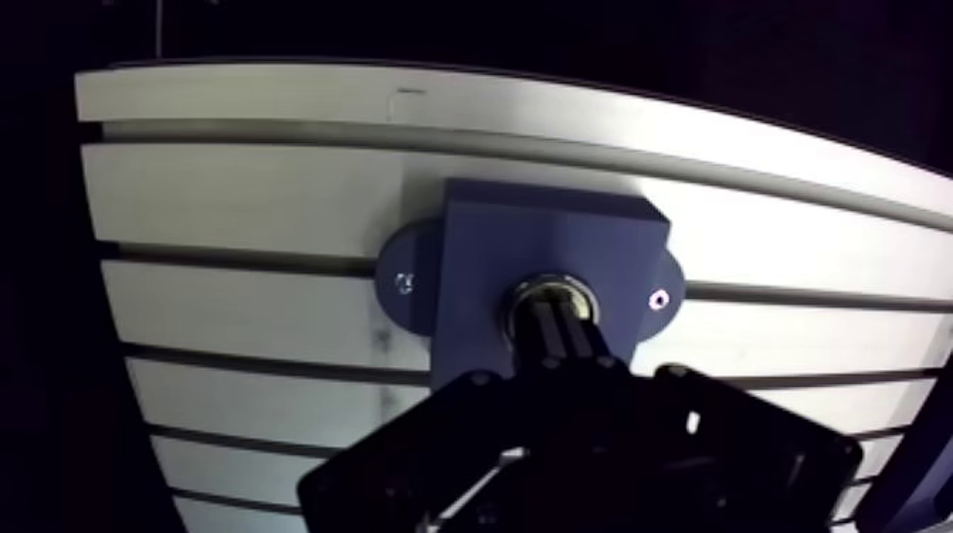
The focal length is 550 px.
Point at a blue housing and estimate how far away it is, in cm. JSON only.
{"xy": [468, 255], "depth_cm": 17.3}
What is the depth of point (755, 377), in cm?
24.2
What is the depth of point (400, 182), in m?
0.187
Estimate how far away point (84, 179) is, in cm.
17.8
